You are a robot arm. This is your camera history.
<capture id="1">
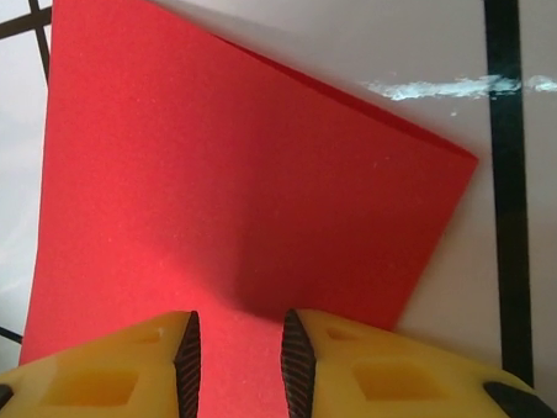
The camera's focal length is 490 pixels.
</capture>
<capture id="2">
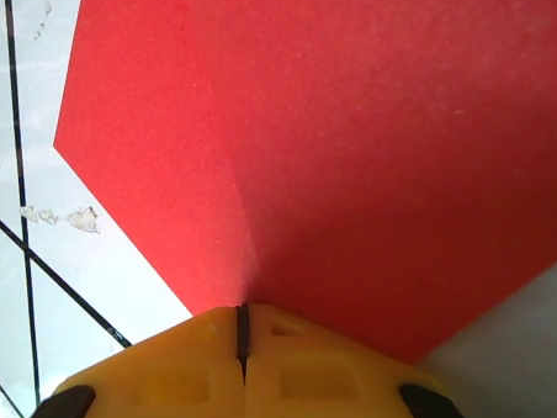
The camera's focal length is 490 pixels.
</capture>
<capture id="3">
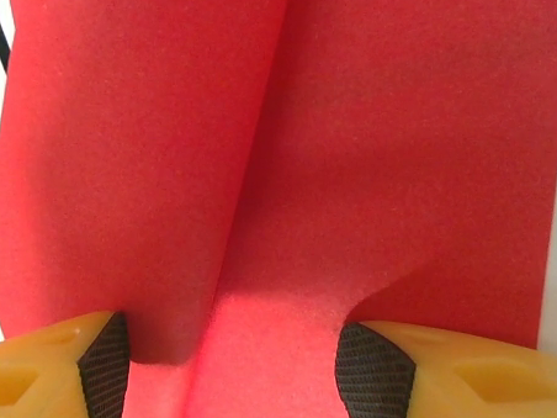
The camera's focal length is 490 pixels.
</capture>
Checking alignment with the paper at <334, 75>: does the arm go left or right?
right

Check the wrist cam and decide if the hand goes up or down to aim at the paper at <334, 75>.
up

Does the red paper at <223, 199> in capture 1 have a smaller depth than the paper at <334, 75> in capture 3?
no

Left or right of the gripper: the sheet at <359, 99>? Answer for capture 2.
right

